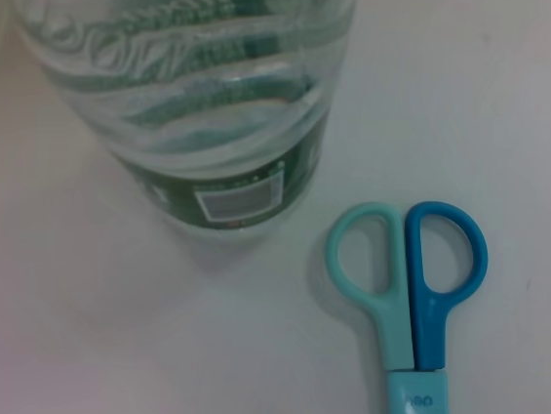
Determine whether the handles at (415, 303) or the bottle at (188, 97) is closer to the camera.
bottle

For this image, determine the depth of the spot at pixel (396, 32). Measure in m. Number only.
0.224

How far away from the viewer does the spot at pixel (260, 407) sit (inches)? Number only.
7.6

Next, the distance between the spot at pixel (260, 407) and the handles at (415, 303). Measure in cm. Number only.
6.1

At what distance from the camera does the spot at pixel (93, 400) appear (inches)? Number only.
7.6

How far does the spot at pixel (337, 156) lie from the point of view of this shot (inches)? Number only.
8.4

